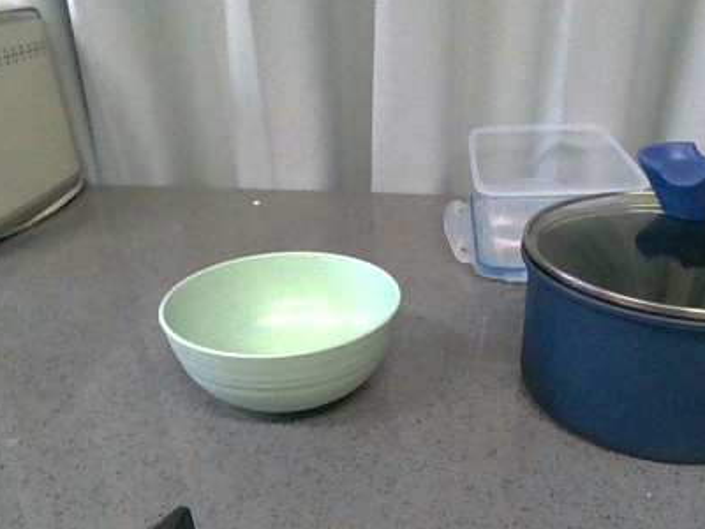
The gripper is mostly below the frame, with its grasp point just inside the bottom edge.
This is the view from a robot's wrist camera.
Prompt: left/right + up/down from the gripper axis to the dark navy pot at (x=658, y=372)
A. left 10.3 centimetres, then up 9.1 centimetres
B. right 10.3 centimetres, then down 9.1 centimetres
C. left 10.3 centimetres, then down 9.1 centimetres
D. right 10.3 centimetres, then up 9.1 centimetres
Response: B

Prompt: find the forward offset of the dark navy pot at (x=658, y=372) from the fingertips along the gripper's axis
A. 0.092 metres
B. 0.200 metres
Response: B

